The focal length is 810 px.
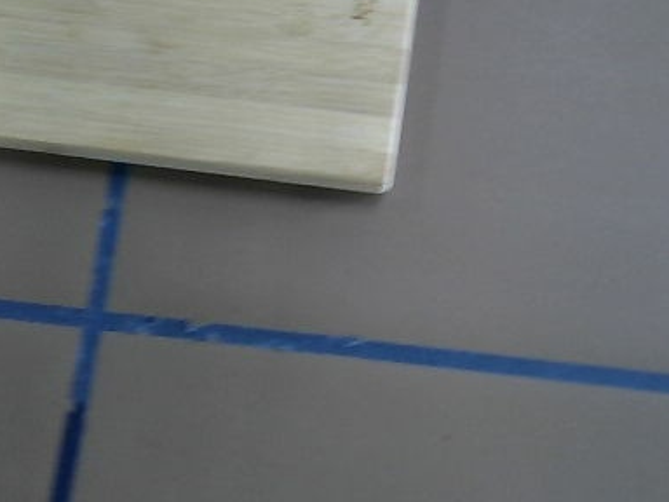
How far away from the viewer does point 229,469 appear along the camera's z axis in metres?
0.400

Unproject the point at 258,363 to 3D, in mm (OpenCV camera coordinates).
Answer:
(-39, 57, 410)

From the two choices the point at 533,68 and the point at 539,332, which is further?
the point at 533,68

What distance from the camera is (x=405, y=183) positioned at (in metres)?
0.427

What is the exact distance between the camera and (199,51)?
426 mm

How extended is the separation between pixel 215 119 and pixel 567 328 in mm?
211

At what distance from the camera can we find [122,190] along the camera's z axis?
1.407 feet

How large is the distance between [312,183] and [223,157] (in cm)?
4.7

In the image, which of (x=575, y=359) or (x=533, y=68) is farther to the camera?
(x=533, y=68)

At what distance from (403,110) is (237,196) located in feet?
0.327

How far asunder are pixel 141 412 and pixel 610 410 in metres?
0.237

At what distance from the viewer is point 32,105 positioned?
42.2 cm

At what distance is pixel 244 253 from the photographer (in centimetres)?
42.1

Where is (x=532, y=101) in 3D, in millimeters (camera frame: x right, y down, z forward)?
(107, -80, 435)

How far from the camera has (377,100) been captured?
419mm

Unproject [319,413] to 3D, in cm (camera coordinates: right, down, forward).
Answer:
(-0.7, 8.2, 40.4)

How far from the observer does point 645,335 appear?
1.341 ft

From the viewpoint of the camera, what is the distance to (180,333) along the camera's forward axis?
1.357ft

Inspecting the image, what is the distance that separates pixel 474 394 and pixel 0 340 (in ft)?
0.797

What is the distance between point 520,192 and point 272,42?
0.498 feet
